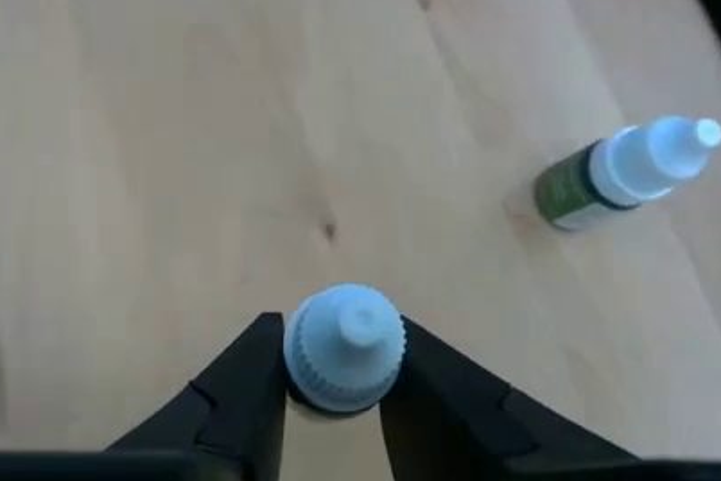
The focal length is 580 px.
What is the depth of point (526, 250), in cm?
16.1
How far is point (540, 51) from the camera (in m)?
0.176
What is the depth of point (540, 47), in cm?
17.6
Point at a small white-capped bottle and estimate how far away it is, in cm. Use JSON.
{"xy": [625, 169], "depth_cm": 13.2}
